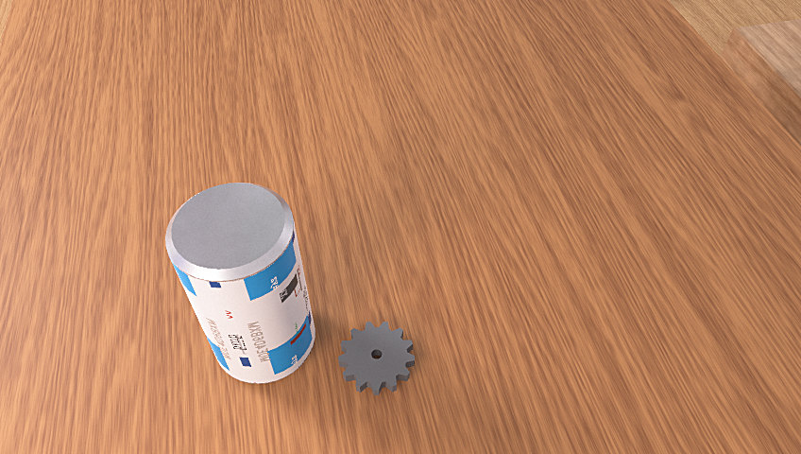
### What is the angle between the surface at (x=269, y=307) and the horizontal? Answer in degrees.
90 degrees

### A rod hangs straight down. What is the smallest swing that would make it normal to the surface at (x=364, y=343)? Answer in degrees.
0 degrees

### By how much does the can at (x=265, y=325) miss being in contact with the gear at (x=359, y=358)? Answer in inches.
0.7 inches

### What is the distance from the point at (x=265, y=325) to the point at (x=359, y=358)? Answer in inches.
3.1 inches

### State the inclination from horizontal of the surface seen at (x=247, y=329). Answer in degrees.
90 degrees

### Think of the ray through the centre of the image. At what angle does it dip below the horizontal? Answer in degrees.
51 degrees

